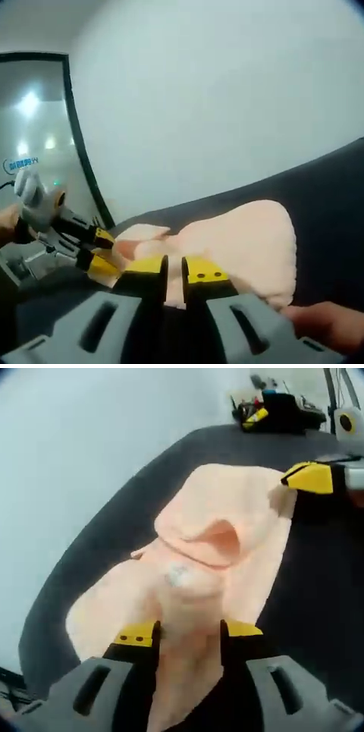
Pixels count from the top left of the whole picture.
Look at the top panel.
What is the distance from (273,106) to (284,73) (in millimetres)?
130

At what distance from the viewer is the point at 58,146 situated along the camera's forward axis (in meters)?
0.758

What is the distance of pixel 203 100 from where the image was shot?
51.1cm

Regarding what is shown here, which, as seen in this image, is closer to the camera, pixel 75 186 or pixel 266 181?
pixel 266 181

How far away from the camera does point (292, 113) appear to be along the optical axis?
38.0 centimetres

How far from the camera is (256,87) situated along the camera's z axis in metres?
0.408

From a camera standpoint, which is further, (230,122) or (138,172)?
(138,172)

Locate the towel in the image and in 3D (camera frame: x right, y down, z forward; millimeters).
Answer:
(239, 238), at (69, 68, 175)

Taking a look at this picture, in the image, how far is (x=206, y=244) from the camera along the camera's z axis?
7.84 inches

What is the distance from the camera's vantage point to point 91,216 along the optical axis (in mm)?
846

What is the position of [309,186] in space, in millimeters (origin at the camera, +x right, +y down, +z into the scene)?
(250, 10, 239)

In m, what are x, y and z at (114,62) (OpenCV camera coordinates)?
(-0.361, -0.652, 0.633)

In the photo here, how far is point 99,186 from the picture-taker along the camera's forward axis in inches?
37.55

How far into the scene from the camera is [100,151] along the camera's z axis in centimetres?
85.2

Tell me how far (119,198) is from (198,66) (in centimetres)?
78.4

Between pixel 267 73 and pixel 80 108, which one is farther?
pixel 80 108

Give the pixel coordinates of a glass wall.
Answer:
(4, 121)

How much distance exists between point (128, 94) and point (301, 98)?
0.716m

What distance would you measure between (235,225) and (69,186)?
933mm
